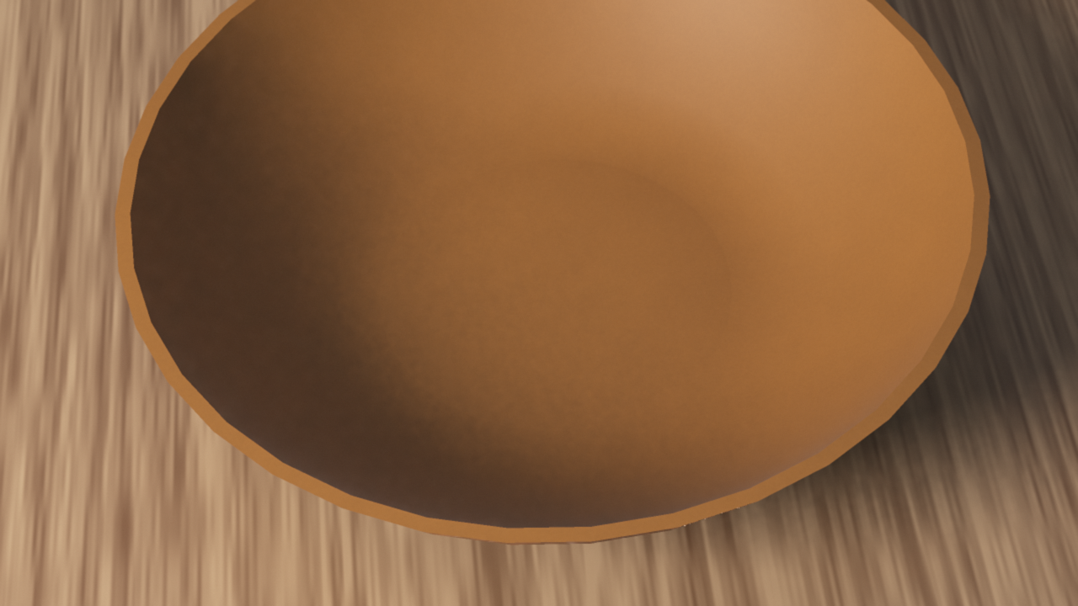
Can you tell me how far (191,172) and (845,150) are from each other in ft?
0.448

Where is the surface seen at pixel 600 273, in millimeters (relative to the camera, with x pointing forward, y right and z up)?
(453, 13, 6)

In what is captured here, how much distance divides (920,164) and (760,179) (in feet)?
0.132

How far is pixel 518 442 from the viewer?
42.6 centimetres

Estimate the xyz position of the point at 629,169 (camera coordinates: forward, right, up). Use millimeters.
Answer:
(471, 20, 29)

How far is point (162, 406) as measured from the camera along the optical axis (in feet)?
1.442

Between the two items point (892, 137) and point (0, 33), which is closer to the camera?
point (892, 137)

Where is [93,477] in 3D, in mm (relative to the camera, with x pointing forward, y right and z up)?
(429, -89, -35)

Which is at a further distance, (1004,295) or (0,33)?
(0,33)

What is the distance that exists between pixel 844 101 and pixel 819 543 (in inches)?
3.92

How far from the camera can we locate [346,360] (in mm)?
440

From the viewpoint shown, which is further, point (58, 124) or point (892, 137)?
point (58, 124)

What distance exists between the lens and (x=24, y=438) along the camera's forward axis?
436 millimetres

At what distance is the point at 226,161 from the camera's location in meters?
0.451

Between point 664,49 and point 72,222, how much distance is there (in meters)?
0.136

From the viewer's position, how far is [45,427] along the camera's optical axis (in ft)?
1.435

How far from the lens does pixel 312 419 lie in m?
0.419

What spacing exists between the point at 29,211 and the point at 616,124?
0.131m

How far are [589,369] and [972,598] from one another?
89 mm

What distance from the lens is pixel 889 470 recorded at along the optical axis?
42.3 centimetres

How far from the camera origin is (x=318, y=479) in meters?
0.382
